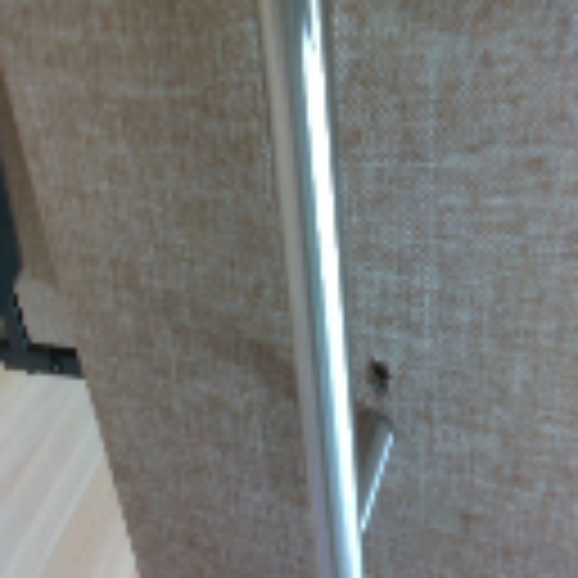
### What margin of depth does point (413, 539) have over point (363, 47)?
4.5 centimeters

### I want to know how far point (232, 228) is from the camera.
14.8 centimeters

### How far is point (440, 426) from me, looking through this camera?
14.6 centimeters

